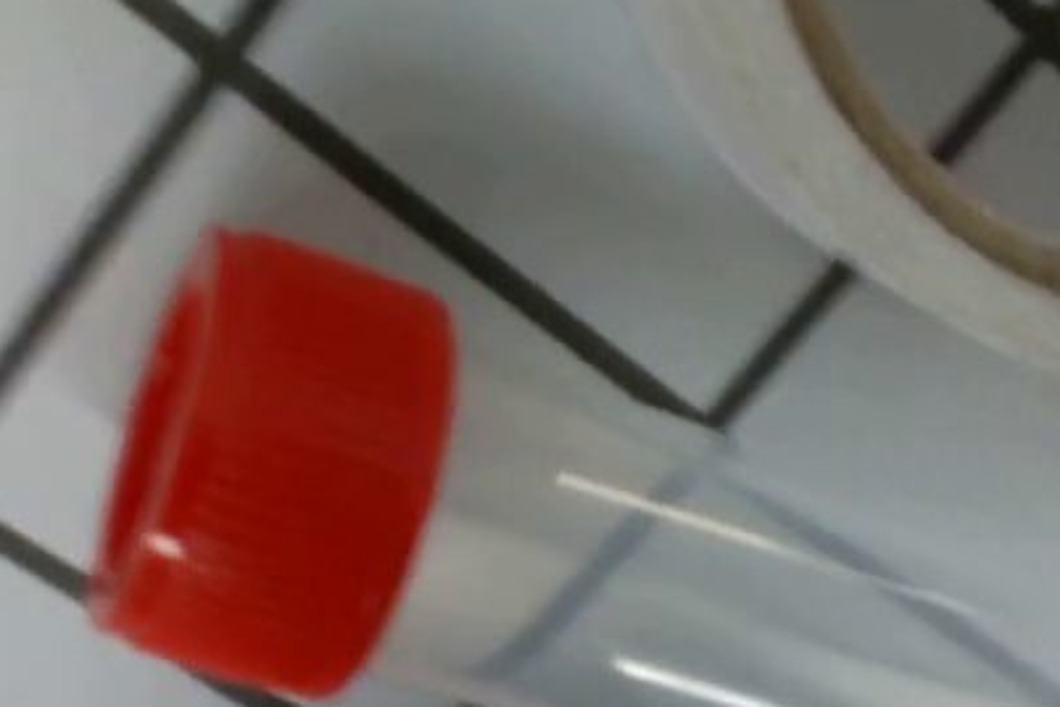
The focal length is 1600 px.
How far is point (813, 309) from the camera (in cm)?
12.6
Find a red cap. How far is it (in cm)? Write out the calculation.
Pixel: (272, 462)
Opposite edges: (212, 673), (345, 262)
Apparent size = √((345 - 212)² + (673 - 262)²) = 432 px
Real size ≈ 2.7 cm
Distance from the camera = focal length · real size / apparent size = 1600 · 2.7 / 432 = 10.0 cm
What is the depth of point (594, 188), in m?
0.119
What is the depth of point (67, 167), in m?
0.112
